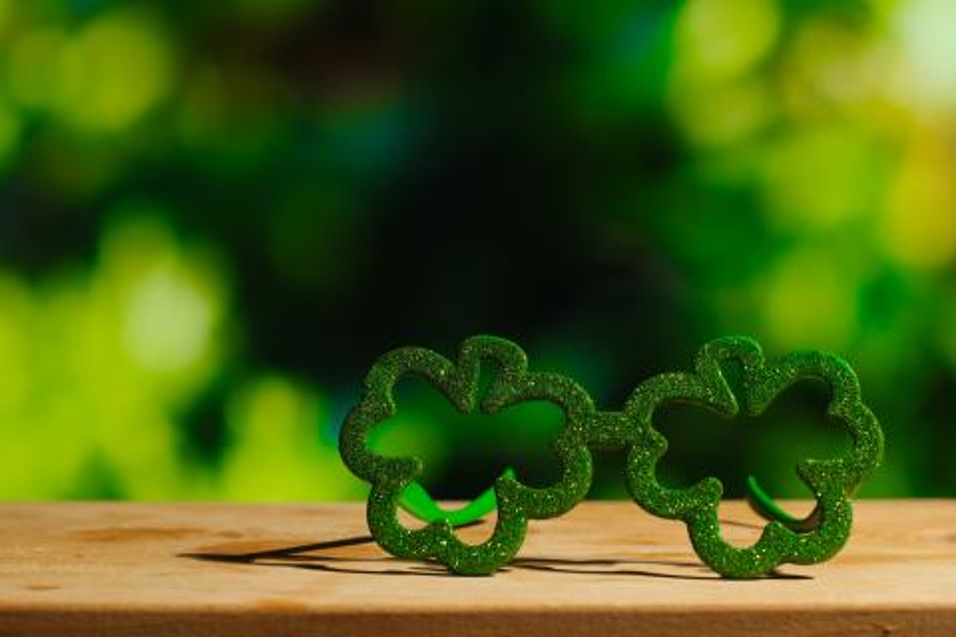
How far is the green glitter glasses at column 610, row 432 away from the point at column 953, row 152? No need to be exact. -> ~37 cm.
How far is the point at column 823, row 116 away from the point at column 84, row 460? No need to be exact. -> ~34 cm.
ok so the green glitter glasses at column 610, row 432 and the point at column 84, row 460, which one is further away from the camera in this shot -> The point at column 84, row 460.
